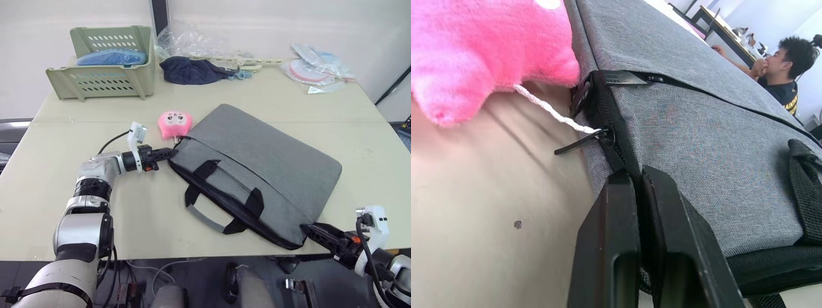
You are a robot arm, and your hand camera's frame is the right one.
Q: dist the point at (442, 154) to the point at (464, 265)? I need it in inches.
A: 1.6 in
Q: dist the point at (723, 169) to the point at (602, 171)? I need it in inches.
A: 2.4 in
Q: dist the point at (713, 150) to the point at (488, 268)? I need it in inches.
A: 4.2 in
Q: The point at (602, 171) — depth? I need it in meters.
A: 0.099 m
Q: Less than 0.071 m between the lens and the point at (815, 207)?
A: No
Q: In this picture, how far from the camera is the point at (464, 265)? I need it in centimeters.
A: 7.8 cm
